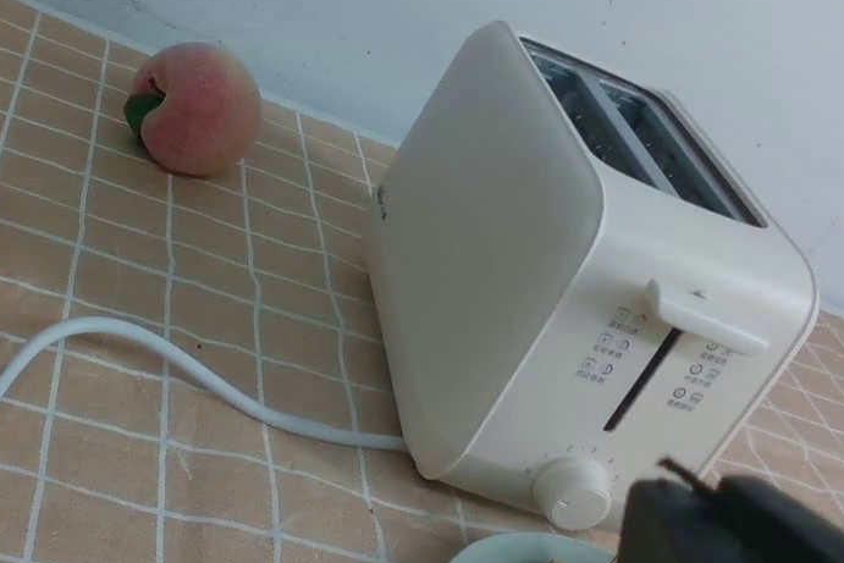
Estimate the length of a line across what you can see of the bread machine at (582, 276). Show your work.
Physical size ≈ 21.3 cm
Edge pixels: (455, 487), (683, 109)
Size in the image = sqrt((683 - 455)^2 + (487 - 109)^2) = 441 px
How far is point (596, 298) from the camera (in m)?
0.417
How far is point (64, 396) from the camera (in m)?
0.454
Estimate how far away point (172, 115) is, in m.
0.599
